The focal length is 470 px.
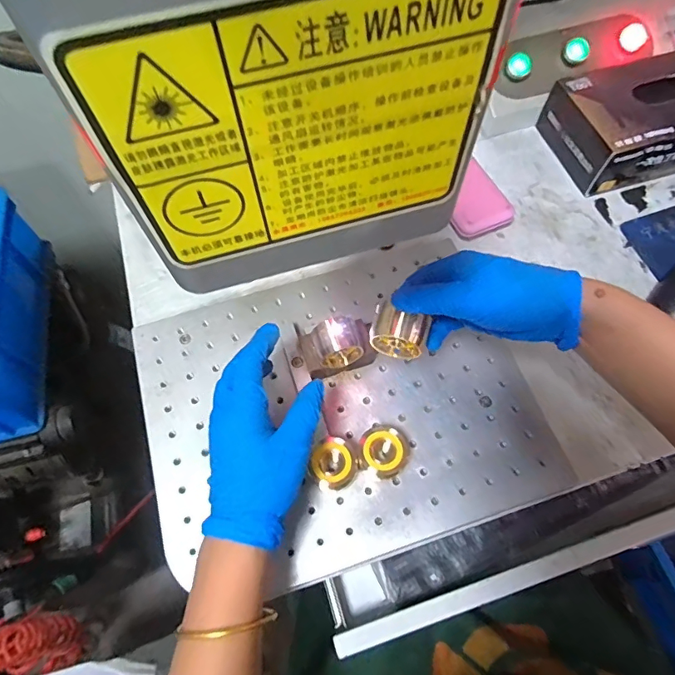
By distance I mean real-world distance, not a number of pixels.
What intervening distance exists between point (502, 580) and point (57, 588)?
66.1cm

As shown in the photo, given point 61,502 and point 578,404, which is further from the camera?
point 61,502

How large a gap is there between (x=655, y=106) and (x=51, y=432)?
0.824 meters

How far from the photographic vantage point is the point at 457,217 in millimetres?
488

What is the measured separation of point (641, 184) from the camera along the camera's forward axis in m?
0.537

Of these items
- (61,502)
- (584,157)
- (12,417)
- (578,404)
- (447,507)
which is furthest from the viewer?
(61,502)

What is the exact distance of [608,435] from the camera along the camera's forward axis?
41.5cm

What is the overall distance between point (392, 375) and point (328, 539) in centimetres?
15.3

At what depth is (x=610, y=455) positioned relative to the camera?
408 millimetres

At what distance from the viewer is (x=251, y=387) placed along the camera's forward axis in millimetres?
327

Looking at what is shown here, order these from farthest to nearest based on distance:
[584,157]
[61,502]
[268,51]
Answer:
[61,502] > [584,157] > [268,51]

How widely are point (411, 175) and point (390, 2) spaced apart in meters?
0.048

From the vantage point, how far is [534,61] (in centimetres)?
56.0

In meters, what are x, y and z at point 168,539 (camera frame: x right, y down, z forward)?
(-0.137, 0.163, 0.376)

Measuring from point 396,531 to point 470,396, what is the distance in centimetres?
13.6

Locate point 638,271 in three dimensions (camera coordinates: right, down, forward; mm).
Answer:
(313, -69, 486)

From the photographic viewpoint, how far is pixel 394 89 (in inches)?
4.14

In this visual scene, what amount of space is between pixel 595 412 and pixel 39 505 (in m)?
0.874

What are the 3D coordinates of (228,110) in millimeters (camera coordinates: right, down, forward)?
(-23, -48, 98)

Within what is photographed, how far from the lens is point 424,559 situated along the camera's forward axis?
1.398 ft

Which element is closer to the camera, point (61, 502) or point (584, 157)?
point (584, 157)

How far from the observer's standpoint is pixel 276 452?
31.7 centimetres

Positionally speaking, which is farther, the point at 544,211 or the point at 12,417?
the point at 12,417
